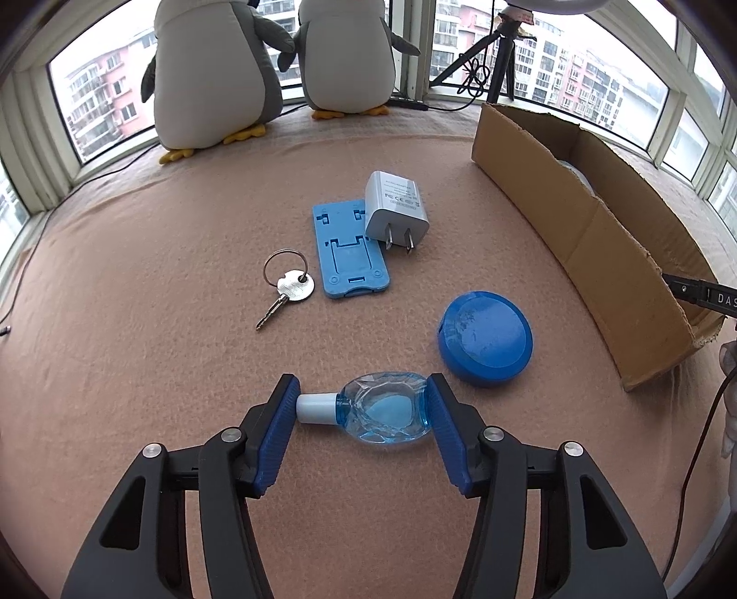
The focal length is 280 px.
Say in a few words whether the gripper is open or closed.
Partly open, holding a bottle

Estimate depth: the white charger plug located at (x=395, y=210).
Depth: 15 cm.

Which has the larger depth value, the blue phone stand located at (x=352, y=249) or the round blue case located at (x=485, y=338)?
The blue phone stand, I'd say.

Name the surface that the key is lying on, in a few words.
A brown, cloth-like cover

Is it the surface at (x=342, y=209) or the surface at (x=465, y=91) that's farther from the camera?
The farther one is the surface at (x=465, y=91).

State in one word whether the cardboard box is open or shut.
Open

